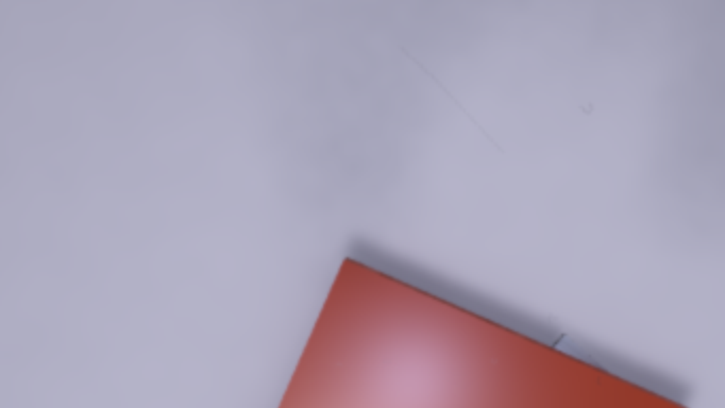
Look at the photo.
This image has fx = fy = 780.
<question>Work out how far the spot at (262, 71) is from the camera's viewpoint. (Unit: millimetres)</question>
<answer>Approx. 207 millimetres</answer>
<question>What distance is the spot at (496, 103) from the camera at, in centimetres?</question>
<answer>Approx. 20.1 centimetres</answer>
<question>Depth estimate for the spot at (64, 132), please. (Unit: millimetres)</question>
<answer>Approx. 211 millimetres</answer>
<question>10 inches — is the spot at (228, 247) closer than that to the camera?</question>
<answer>Yes</answer>
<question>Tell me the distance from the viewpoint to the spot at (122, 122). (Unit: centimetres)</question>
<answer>Approx. 21.0 centimetres</answer>
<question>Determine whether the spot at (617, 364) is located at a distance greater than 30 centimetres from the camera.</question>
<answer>No</answer>
